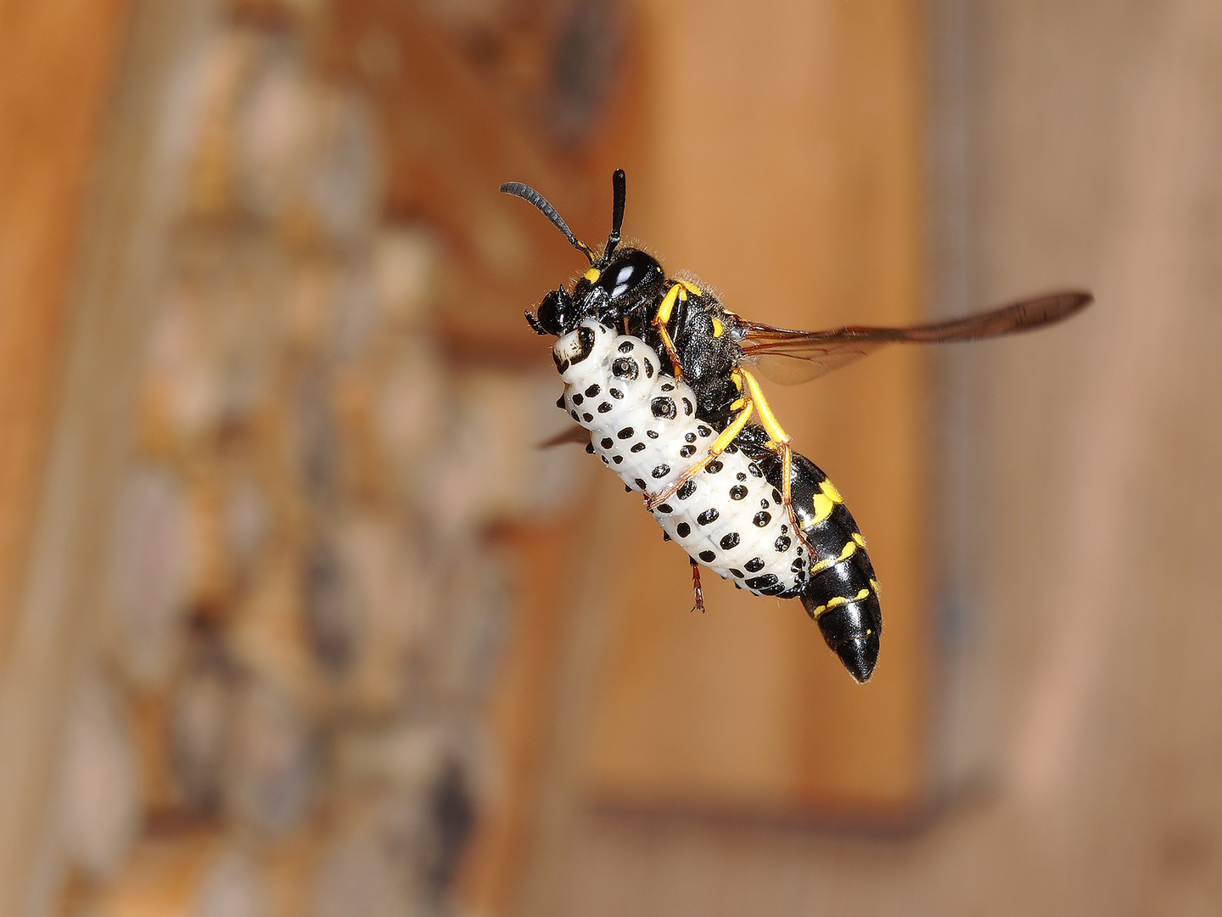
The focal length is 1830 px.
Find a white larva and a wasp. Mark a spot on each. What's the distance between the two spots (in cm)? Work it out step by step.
White larva: at (667, 449), depth ≈ 5.0 cm
Wasp: at (726, 423), depth ≈ 5.3 cm
Offset across the image ≈ 0.2 cm
Depth offset = 5.3 - 5.0 = 0.3 cm
Straight-line distance = sqrt(offset across the image^2 + depth offset^2) = sqrt(0.2^2 + 0.3^2) = 0.4 cm
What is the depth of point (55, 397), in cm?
6.0
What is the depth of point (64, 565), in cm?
6.2
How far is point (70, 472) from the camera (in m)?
0.061
